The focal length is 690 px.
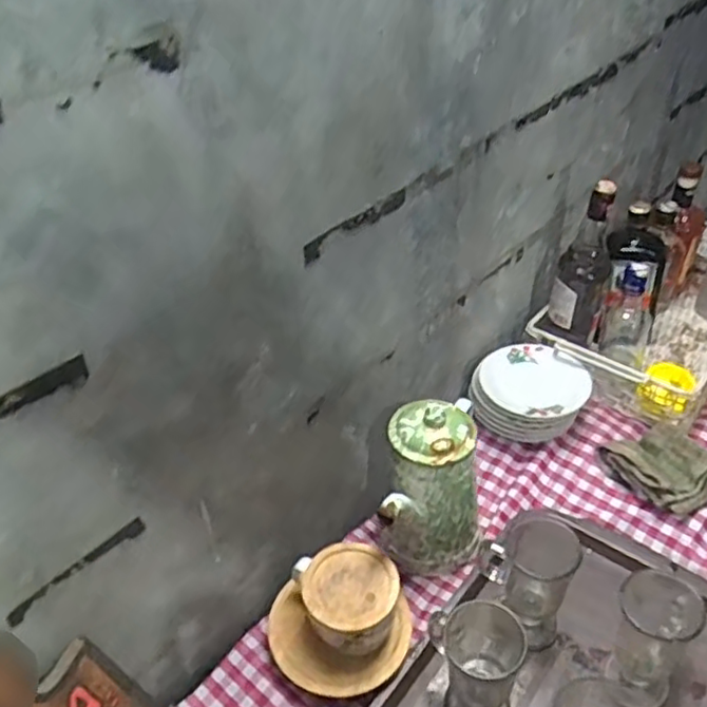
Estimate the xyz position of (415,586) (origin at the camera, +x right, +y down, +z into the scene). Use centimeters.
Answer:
(7.5, 28.5, 84.6)

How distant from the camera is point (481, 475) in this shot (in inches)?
38.19

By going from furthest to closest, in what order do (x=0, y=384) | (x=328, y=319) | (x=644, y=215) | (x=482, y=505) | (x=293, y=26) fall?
(x=644, y=215) → (x=482, y=505) → (x=328, y=319) → (x=293, y=26) → (x=0, y=384)

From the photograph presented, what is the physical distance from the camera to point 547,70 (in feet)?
2.677

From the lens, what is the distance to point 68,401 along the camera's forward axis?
1.633 ft

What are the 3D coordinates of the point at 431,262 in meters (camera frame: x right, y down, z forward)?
(0.091, -0.107, 0.808)

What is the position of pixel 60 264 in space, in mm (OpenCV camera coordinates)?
(-188, -57, 445)

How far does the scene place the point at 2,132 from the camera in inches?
15.23

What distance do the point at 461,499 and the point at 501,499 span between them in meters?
0.140

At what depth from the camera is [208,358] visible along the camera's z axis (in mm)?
585

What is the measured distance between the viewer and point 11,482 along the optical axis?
0.491m

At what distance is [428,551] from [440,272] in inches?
13.31

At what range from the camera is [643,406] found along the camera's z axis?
99.0 centimetres

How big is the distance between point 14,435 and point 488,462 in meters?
0.662

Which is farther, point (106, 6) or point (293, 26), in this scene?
point (293, 26)

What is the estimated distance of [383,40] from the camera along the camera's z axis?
0.588m

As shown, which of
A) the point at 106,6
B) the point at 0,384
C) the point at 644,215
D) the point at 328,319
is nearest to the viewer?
the point at 106,6

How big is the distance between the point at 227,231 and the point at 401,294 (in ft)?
0.937

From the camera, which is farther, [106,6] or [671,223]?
[671,223]

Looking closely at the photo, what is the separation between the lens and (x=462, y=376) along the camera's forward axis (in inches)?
39.51

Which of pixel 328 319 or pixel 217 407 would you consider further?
pixel 328 319

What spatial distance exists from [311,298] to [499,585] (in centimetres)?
39.1

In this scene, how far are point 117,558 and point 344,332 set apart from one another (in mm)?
308
